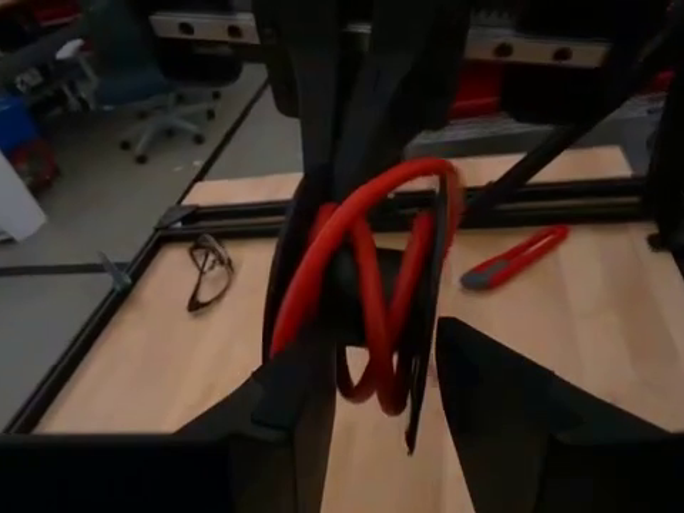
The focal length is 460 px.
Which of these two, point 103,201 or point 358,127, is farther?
point 103,201

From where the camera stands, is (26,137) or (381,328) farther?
(26,137)

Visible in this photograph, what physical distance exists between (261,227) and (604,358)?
49.0 cm

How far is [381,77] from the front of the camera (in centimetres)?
13.5

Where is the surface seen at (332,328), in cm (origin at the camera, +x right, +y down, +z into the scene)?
(-0.2, 1.7, 10.8)

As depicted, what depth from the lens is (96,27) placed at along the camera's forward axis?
2.913m

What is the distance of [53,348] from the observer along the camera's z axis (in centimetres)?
181.5

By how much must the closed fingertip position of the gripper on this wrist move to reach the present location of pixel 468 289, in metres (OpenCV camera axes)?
(0.139, 0.020, 0.438)

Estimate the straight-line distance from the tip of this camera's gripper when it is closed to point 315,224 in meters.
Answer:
0.033

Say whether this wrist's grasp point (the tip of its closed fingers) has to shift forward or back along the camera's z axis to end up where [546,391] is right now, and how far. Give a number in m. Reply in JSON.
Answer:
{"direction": "back", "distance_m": 0.039}

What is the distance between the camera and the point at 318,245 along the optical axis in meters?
0.102

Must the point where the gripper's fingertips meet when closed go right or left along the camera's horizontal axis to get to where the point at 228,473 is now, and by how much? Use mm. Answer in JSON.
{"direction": "left", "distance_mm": 20}

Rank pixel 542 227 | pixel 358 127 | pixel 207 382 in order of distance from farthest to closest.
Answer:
pixel 542 227 → pixel 207 382 → pixel 358 127

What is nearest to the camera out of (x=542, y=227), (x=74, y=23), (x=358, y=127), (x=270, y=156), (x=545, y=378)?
(x=545, y=378)

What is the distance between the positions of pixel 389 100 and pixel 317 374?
0.084m

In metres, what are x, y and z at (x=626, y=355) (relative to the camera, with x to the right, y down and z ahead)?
(0.275, 0.096, 0.440)

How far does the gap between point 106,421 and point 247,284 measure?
23.6 centimetres

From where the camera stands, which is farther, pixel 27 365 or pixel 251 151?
pixel 251 151

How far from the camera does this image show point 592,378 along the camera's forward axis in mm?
430

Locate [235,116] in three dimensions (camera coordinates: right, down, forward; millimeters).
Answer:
(-739, -979, 3224)

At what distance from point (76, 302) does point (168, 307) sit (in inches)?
65.09

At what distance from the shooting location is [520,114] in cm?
17.9

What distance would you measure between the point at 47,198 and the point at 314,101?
3.324 metres

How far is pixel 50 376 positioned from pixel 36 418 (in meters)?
0.052

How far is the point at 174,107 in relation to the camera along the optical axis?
3282 mm

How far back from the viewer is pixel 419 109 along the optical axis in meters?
0.155

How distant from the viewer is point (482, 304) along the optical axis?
0.526 metres
